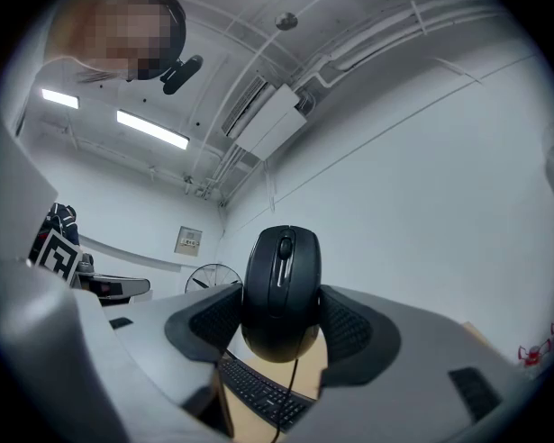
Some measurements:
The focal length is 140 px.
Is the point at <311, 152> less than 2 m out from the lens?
Yep.

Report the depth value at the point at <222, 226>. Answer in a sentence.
The point at <222, 226> has a depth from the camera of 2.92 m.

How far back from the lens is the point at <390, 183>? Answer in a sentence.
In camera coordinates, the point at <390, 183> has a depth of 0.73 m.

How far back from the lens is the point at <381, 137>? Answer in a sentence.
By my estimate, the point at <381, 137> is 0.82 m from the camera.

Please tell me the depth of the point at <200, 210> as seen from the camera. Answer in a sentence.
Looking through the camera, the point at <200, 210> is about 2.71 m away.

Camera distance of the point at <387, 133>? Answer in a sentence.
The distance from the camera to the point at <387, 133> is 0.78 m.

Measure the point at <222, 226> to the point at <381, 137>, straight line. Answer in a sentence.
The straight-line distance between the point at <222, 226> and the point at <381, 137> is 3.05 m.

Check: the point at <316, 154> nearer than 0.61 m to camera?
Nope.

